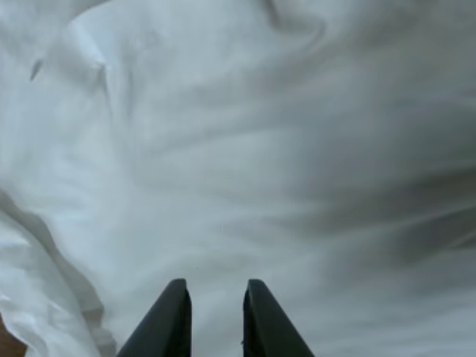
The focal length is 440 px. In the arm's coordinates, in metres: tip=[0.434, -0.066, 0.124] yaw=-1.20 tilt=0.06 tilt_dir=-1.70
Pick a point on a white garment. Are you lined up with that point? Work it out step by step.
White garment: pixel (339, 117)
Where the gripper would land: (205, 84)
Gap right in the picture: about 0.068 m
Gap up in the picture: about -0.019 m
Picture right, in the arm's axes = (cos(yaw), sin(yaw)) = (cos(-1.20), sin(-1.20)) = (0.362, -0.932)
Picture up, in the arm's axes = (-sin(yaw), cos(yaw)) = (0.932, 0.362)
Move = gap right * picture right + gap up * picture up = 0.068 * (0.362, -0.932) + (-0.019) * (0.932, 0.362) = (0.007, -0.070) m
Goal = tip + move = (0.434, -0.066) + (0.007, -0.070) = (0.441, -0.136) m
Length of the move = sqrt(0.007^2 + (-0.070)^2) = 0.070 m
Lined up (within 0.02 m)? 0.070 >= 0.02, so no
